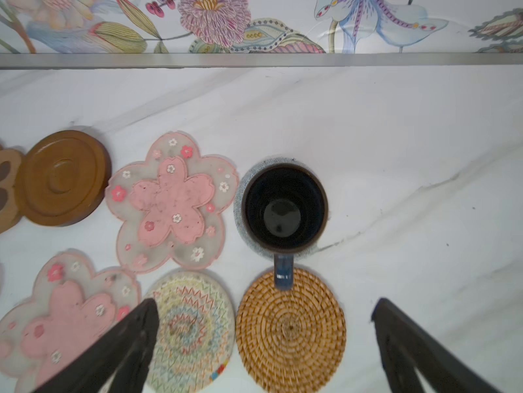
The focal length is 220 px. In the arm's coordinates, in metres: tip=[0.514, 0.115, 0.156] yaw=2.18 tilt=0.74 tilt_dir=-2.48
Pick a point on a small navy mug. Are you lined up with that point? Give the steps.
Small navy mug: pixel (288, 183)
Where the gripper would land if lowered straight down: (268, 275)
Offset right in the image: about 0.020 m
Offset up in the image: about 0.078 m
Image right, in the arm's axes = (cos(yaw), sin(yaw)) = (cos(2.18), sin(2.18)) = (-0.572, 0.820)
Image up, in the arm's axes = (-sin(yaw), cos(yaw)) = (-0.820, -0.572)
Move = offset right * image right + offset up * image up = 0.020 * (-0.572, 0.820) + 0.078 * (-0.820, -0.572) = (-0.075, -0.028) m
Target = tip + move = (0.514, 0.115) + (-0.075, -0.028) = (0.439, 0.087) m
Distance to move = sqrt((-0.075)^2 + (-0.028)^2) = 0.080 m
Lined up (within 0.02 m)? 0.080 >= 0.02, so no
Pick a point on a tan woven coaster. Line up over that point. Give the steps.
Tan woven coaster: pixel (290, 329)
Where the gripper would land if lowered straight down: (268, 275)
Offset right in the image: about 0.021 m
Offset up in the image: about -0.047 m
Image right, in the arm's axes = (cos(yaw), sin(yaw)) = (cos(2.18), sin(2.18)) = (-0.572, 0.820)
Image up, in the arm's axes = (-sin(yaw), cos(yaw)) = (-0.820, -0.572)
Move = offset right * image right + offset up * image up = 0.021 * (-0.572, 0.820) + (-0.047) * (-0.820, -0.572) = (0.027, 0.044) m
Target = tip + move = (0.514, 0.115) + (0.027, 0.044) = (0.541, 0.159) m
Distance to move = sqrt(0.027^2 + 0.044^2) = 0.052 m
Lined up before the move (within 0.02 m)? 0.052 >= 0.02, so no
